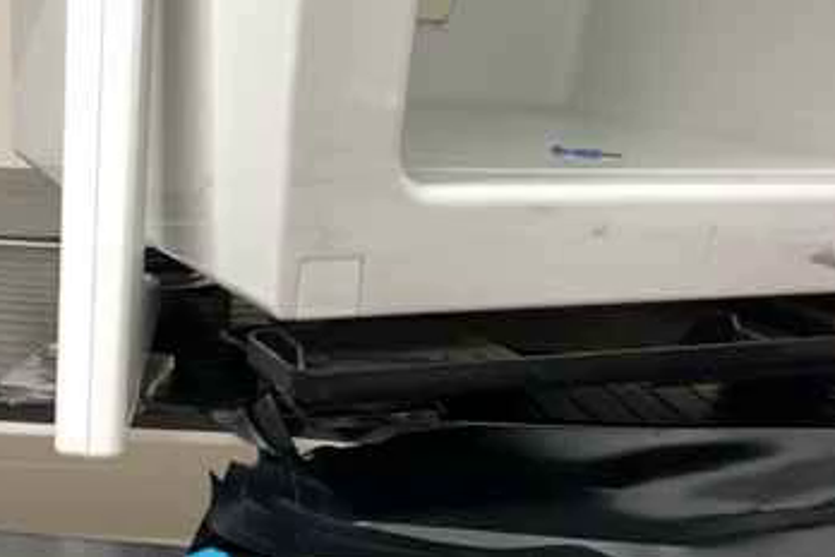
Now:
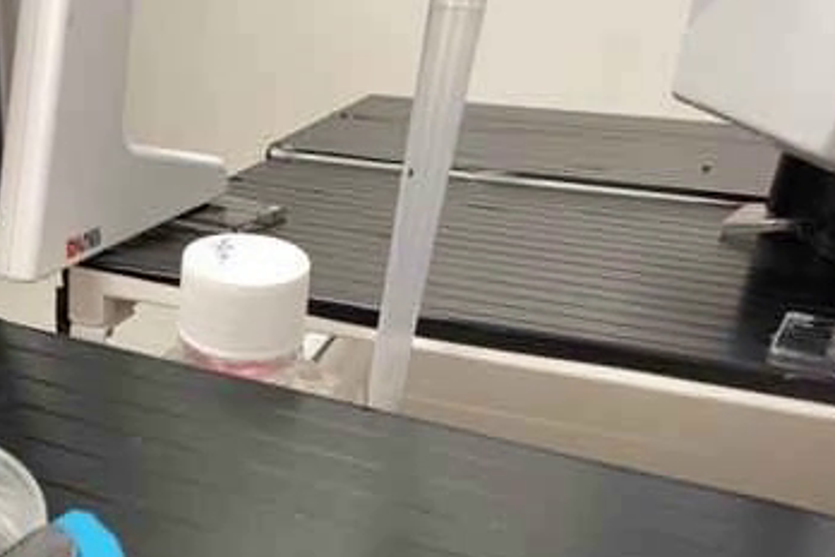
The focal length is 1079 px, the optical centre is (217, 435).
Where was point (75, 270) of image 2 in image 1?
out of view
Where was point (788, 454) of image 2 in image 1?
[25, 475]
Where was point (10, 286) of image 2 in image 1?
out of view
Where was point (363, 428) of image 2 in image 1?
out of view
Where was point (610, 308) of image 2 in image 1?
out of view
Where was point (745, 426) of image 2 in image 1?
out of view
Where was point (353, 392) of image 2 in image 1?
out of view
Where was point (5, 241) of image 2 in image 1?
out of view
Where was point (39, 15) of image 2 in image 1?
out of view
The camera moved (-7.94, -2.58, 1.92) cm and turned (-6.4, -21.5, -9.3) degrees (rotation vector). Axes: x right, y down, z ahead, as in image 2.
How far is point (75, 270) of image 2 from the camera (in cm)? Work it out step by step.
In image 1: out of view, so can't triangulate
Depth by eye ≈ 29.8 cm
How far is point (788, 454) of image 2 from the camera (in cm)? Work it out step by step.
In image 1: (25, 475)
Lens distortion: small
Corrected for the turn = (25, 475) rotated by (6.4, 21.5, 9.3) degrees = (439, 355)
Shift in x = 439 - 788 = -349 px
Pixels from centre = 439 - 217 = 222 px
Depth = (focal length * move right - pixels from centre * move ahead) / shift = (1079 * (-7.94) - 222 * 1.92) / (-349) = (-8567.26 - 426.24) / (-349) = -8993.5 / (-349) = 25.8 cm
